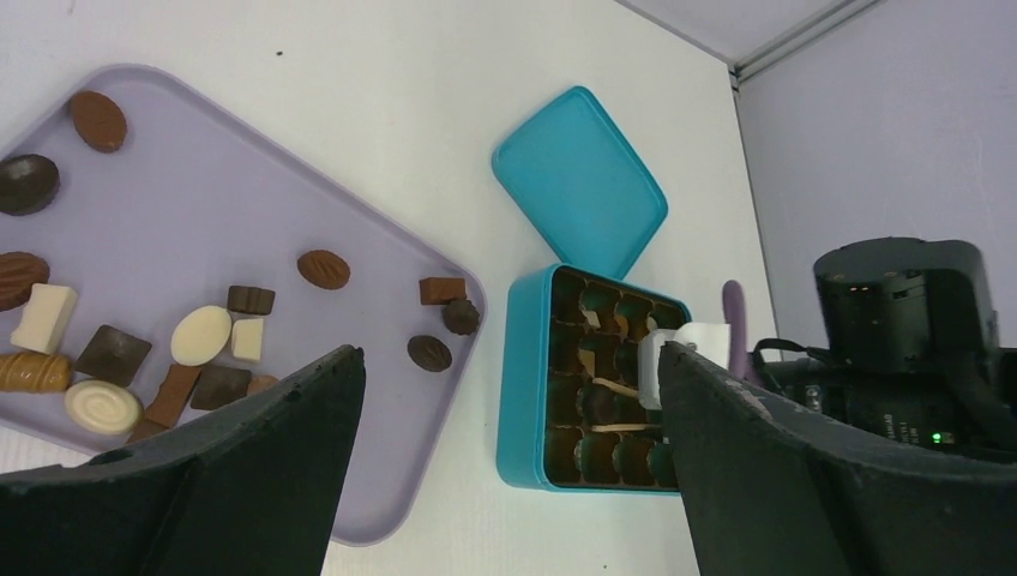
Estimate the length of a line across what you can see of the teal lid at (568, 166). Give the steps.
Actual size ~ 18.9 cm
Opposite edges: (530, 117), (638, 256)
Size in pixels = sqrt((638 - 530)**2 + (256 - 117)**2) = 176 px
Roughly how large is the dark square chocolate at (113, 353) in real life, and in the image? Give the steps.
Actual size ~ 2.7 cm
Opposite edges: (103, 379), (123, 331)
Size in pixels = sqrt((123 - 103)**2 + (379 - 331)**2) = 52 px
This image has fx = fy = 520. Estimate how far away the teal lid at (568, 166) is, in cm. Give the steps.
Depth = focal length * actual size / size in pixels = 520 * 18.9 / 176 = 55.8 cm
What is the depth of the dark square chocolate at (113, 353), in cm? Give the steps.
Depth = focal length * actual size / size in pixels = 520 * 2.7 / 52 = 27.0 cm
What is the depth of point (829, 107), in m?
0.762
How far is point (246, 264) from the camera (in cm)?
34.5
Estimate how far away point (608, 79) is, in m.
0.627
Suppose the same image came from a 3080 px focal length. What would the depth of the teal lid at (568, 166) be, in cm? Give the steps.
Depth = focal length * actual size / size in pixels = 3080 * 18.9 / 176 = 330.7 cm
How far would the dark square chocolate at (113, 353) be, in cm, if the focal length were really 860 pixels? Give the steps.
Depth = focal length * actual size / size in pixels = 860 * 2.7 / 52 = 44.7 cm
